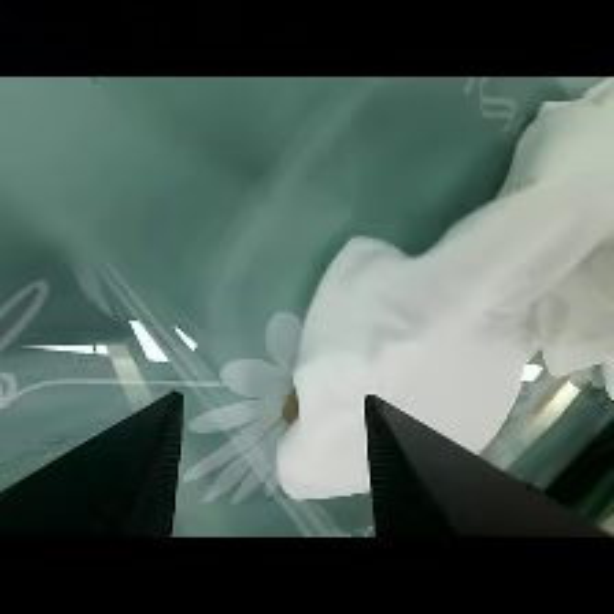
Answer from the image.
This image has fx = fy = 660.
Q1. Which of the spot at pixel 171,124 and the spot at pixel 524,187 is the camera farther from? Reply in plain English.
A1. That would be the spot at pixel 524,187.

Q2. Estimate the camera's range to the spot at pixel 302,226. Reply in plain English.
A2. Around 19.0 centimetres.

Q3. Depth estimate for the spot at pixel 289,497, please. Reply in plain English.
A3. It's about 29.6 centimetres away.

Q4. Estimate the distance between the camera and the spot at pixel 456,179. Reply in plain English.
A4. Roughly 22.6 centimetres from the viewpoint.

